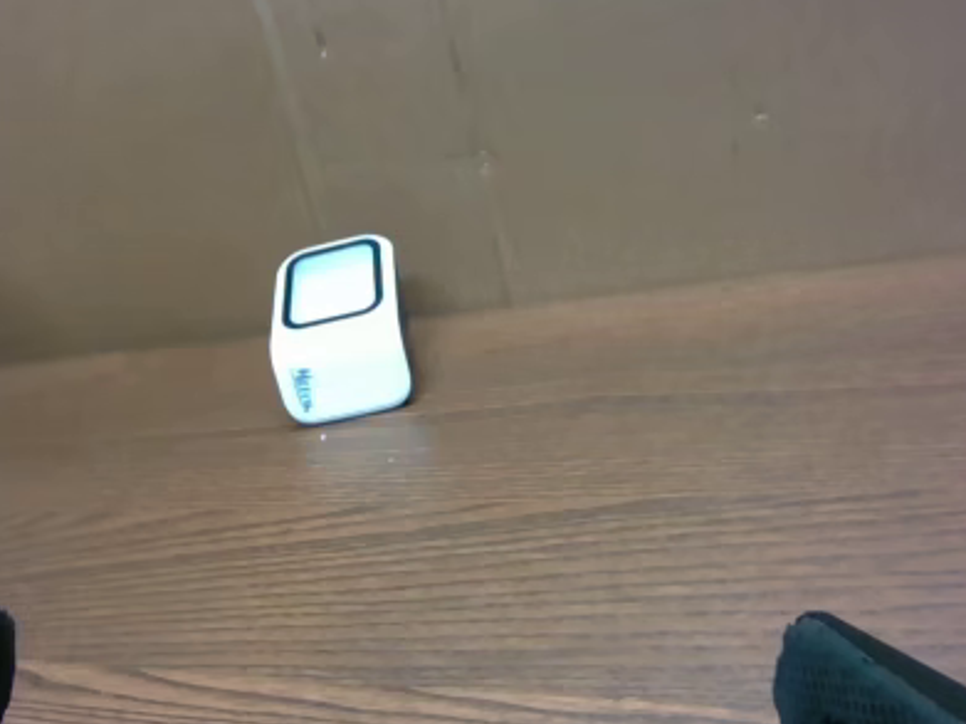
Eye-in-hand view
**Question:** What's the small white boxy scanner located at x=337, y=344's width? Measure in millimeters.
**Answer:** The width across the small white boxy scanner located at x=337, y=344 works out to 87 mm.

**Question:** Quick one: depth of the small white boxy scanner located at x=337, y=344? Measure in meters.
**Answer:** The z-distance from the camera to the small white boxy scanner located at x=337, y=344 is 0.530 m.

